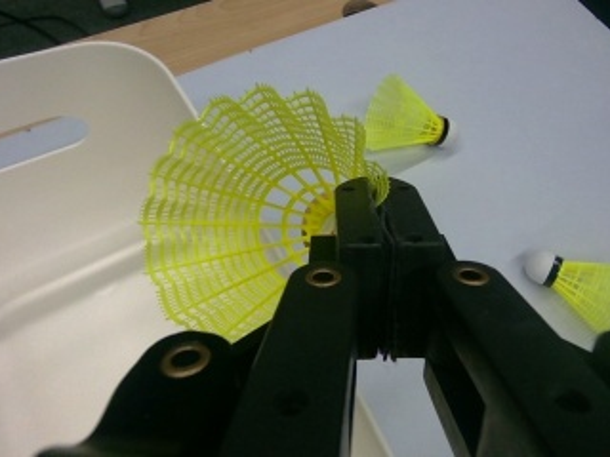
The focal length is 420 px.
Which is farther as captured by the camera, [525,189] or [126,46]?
[525,189]

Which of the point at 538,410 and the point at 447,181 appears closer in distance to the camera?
the point at 538,410

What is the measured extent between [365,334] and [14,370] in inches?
10.98

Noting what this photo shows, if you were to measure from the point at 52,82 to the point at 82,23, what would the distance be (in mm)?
1298

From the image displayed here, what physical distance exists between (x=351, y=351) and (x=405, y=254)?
0.030m

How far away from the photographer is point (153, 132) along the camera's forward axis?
253 millimetres

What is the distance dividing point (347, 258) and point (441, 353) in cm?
2.6

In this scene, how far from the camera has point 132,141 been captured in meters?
0.256

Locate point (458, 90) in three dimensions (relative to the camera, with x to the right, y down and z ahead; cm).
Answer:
(15.5, -13.9, 40.3)

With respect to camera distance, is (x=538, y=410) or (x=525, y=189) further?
(x=525, y=189)

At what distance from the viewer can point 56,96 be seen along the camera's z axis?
0.216 meters

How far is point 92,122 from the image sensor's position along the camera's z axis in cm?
23.8

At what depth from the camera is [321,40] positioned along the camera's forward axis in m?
0.416

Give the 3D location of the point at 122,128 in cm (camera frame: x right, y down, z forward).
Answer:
(-10.4, -5.8, 24.8)

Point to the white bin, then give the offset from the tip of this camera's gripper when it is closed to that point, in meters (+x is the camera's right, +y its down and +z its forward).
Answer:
(25, 219), offset (-0.185, -0.001, 0.161)

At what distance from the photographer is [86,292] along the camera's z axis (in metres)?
0.299

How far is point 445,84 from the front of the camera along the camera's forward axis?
1.329 feet

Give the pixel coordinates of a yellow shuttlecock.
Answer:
(244, 204)

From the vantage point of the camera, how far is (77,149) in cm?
24.8
